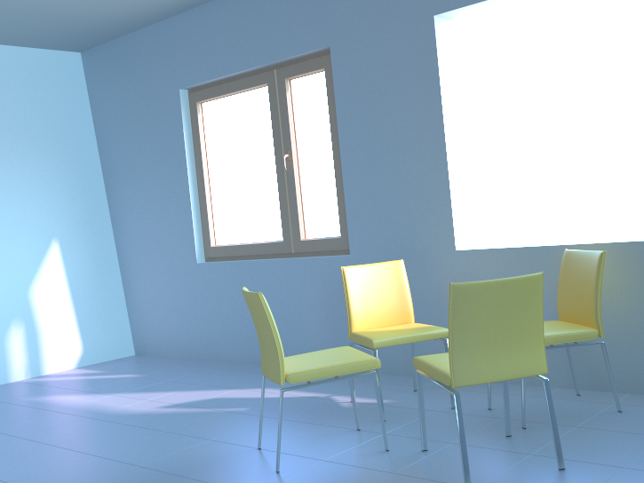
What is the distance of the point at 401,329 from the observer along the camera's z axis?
12.6 ft

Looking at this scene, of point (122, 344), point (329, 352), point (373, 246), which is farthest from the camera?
point (122, 344)

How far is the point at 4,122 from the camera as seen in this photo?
5.97 m

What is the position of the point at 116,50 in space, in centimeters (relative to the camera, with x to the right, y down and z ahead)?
(-160, -150, 619)

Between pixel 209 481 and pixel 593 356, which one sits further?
pixel 593 356

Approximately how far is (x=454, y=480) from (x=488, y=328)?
0.55 m

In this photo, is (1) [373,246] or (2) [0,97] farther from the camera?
(2) [0,97]

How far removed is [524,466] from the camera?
282 centimetres

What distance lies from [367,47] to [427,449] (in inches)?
94.1

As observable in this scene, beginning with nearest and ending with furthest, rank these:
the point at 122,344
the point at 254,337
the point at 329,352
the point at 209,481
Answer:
the point at 209,481 < the point at 329,352 < the point at 254,337 < the point at 122,344

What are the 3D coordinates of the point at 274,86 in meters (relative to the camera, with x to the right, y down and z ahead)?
(-0.30, -1.01, 5.12)

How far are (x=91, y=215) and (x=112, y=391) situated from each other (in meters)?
1.87

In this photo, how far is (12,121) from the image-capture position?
6.02 meters

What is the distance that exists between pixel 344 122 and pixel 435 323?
4.29 feet

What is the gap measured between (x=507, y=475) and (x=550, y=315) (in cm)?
131

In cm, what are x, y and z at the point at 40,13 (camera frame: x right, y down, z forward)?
(-189, -153, 533)

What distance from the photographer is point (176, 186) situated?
5838 mm

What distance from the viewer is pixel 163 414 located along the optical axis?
423cm

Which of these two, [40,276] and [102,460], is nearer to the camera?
[102,460]

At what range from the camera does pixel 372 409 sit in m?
3.86

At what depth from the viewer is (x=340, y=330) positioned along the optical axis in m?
4.85

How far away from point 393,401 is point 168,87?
3.05 m

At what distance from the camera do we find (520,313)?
107 inches
